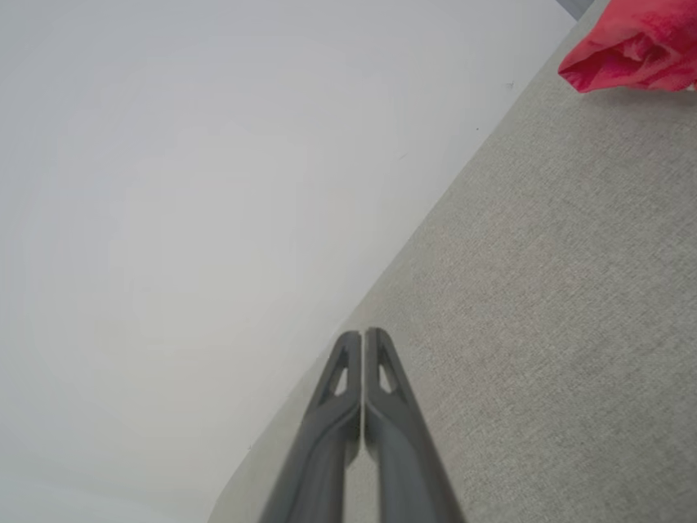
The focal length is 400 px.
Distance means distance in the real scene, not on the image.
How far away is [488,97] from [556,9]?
0.132 meters

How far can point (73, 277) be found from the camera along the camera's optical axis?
580 millimetres

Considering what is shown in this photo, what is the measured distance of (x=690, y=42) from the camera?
0.168 m

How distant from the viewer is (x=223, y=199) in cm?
56.0

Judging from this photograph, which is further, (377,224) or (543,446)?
(377,224)

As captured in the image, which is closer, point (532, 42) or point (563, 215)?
point (563, 215)

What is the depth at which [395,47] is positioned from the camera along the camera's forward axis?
50.5 centimetres

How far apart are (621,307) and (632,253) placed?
0.028 meters

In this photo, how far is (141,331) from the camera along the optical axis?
63.3 cm

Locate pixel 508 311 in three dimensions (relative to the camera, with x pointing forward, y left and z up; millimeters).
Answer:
(237, -95, -30)

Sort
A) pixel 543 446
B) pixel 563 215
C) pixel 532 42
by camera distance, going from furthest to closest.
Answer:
pixel 532 42
pixel 563 215
pixel 543 446

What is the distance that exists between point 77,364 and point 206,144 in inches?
16.80

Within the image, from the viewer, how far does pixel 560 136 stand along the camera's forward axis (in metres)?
0.280

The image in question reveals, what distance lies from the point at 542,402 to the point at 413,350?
0.122 meters

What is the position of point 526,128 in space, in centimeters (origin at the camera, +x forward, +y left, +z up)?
(33.0, -14.6, 10.9)

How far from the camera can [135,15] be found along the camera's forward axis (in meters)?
0.445

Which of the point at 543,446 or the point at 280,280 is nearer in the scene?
the point at 543,446

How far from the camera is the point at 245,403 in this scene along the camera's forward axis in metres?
0.721

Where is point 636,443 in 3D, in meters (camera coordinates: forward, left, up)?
(0.151, -0.112, -0.071)

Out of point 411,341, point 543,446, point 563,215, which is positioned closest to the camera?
point 543,446

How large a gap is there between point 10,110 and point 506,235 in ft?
1.877

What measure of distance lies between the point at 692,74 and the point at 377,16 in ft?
1.285

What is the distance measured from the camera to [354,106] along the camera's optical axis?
1.737 feet
